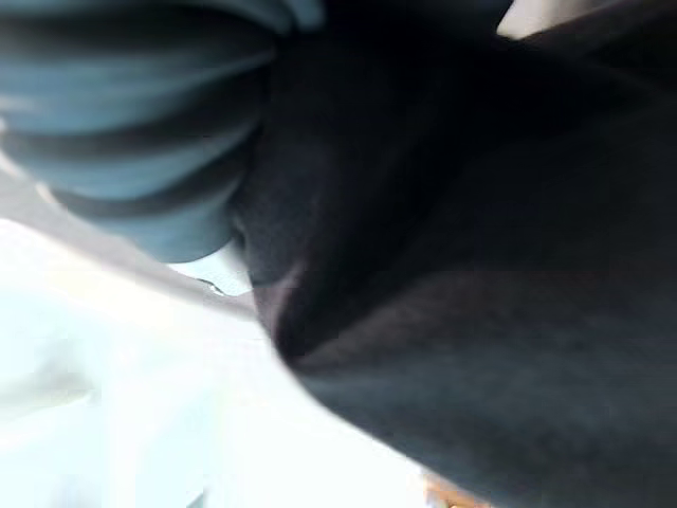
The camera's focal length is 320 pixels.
Which is closer: point x=544, y=352, point x=386, y=419? point x=544, y=352
What's the camera depth reading for point x=606, y=489, in centimeters? Number only. 7.5
What is the true 3D distance from point x=544, y=352 to point x=624, y=394, in centimeters? Number only. 1.8
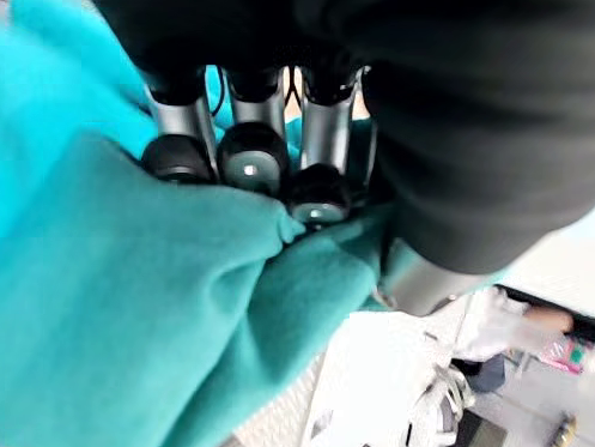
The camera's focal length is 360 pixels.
What's the camera depth reading for point x=67, y=318, in centimeters? Number only. 8.7
What is the true 3D distance from point x=184, y=367 to point x=11, y=394, in centimeters? Number only. 4.3
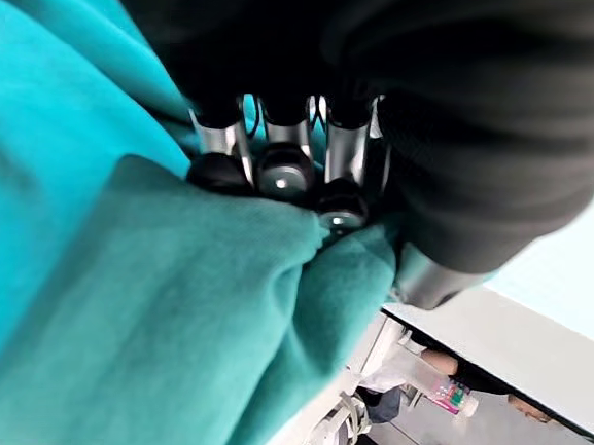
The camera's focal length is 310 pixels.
What's the camera depth reading for point x=117, y=181, in centimeters? Number only. 9.7
What is the true 3D distance from point x=330, y=354 to point x=299, y=391, in centimeters? Number only. 1.4
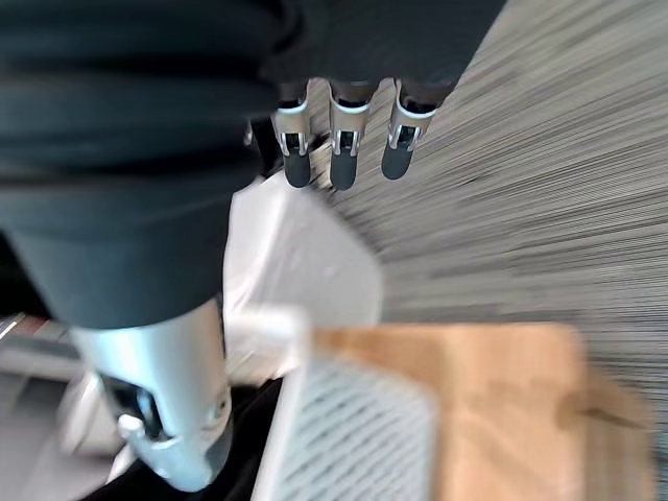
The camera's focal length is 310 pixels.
What's the camera depth reading for point x=611, y=225, in centimeters? Number only. 64.1
What is the true 3D distance from point x=545, y=482 to point x=428, y=223, in centimeters? Number only. 84.4
